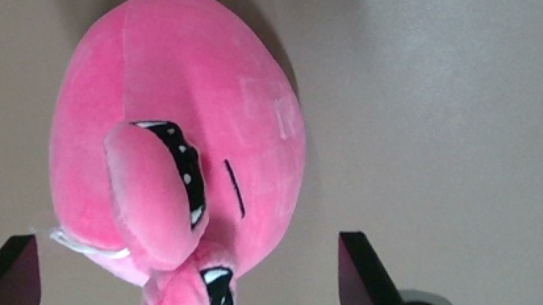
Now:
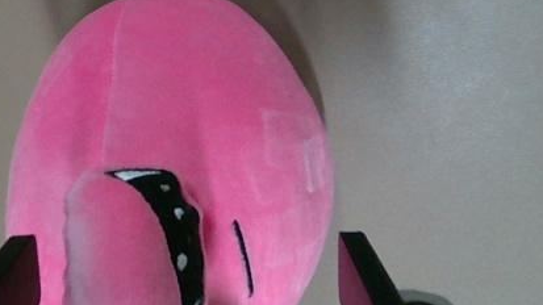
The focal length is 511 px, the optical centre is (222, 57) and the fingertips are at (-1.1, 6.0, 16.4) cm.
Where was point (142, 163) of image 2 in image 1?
[153, 118]
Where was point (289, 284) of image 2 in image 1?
[273, 209]
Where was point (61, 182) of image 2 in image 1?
[93, 143]
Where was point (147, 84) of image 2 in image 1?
[151, 65]
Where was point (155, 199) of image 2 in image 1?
[165, 138]
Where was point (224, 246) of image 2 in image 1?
[219, 178]
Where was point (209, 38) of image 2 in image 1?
[196, 27]
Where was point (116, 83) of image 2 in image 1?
[127, 66]
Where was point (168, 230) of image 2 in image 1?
[176, 157]
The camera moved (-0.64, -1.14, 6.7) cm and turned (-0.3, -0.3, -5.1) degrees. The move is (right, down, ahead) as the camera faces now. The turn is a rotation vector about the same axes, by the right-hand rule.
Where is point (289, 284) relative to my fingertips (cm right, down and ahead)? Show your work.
Same point in image 1: (273, 209)
Lens distortion: small
Without the rotation = (273, 209) rotated by (0.3, 0.3, 5.1) degrees = (262, 210)
Parallax in y = 210 - 284 = -74 px
Pixels from centre = 210 - 57 = 153 px
Depth = (focal length * move down - pixels from centre * move ahead) / parallax = (511 * (-1.14) - 153 * 6.7) / (-74) = (-582.54 - 1025.1) / (-74) = -1607.64 / (-74) = 21.7 cm
Right of the camera = (x - centre x) * depth / focal length = (289 - 222) * 21.7 / 511 = 2.8 cm
Down from the camera = (y - centre y) * depth / focal length = (284 - 57) * 21.7 / 511 = 9.6 cm
Offset = (right, down, depth) - fingertips = (2.8, 9.6, 21.7) - (-1.1, 6.0, 16.4) = (3.9, 3.6, 5.3) cm
Between the fingers? no
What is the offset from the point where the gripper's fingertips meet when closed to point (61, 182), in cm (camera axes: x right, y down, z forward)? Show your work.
Same point in image 1: (93, 143)
Lens distortion: small
Without the rotation = (93, 143) rotated by (0.3, 0.3, 5.1) degrees = (89, 128)
Parallax in y = 128 - 182 = -54 px
Pixels from centre = 128 - 57 = 71 px
Depth = (focal length * move down - pixels from centre * move ahead) / parallax = (511 * (-1.14) - 71 * 6.7) / (-54) = (-582.54 - 475.7) / (-54) = -1058.24 / (-54) = 19.6 cm
Right of the camera = (x - centre x) * depth / focal length = (61 - 222) * 19.6 / 511 = -6.2 cm
Down from the camera = (y - centre y) * depth / focal length = (182 - 57) * 19.6 / 511 = 4.8 cm
Offset = (right, down, depth) - fingertips = (-6.2, 4.8, 19.6) - (-1.1, 6.0, 16.4) = (-5.1, -1.2, 3.2) cm
Between the fingers? no
